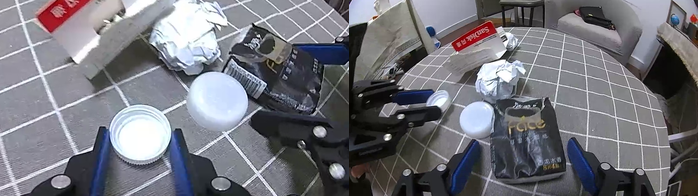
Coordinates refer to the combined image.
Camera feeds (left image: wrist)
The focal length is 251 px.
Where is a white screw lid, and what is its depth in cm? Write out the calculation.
Position in the image: (140, 140)
Edge pixels: (137, 104), (144, 164)
Size in pixels = sqrt((144 - 137)**2 + (164 - 104)**2) = 60 px
True size ~ 3.2 cm
Depth = focal length * true size / size in pixels = 251 * 3.2 / 60 = 13.4 cm
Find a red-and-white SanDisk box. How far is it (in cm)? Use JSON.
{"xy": [97, 5], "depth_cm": 15.6}
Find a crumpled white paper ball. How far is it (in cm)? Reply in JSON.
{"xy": [189, 36], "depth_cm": 15.1}
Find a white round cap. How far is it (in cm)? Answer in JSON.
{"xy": [217, 100], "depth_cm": 14.4}
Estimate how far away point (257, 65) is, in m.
0.149
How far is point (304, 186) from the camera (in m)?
0.119
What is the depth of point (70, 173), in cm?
8.5
